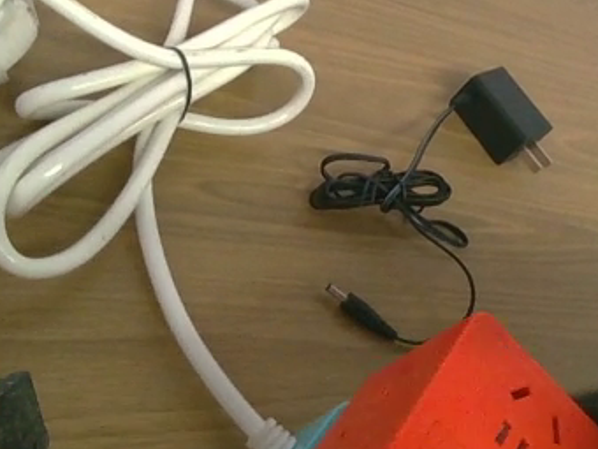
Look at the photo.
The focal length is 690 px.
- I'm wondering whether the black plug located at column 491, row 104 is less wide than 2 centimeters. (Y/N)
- N
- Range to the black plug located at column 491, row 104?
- ~39 centimeters
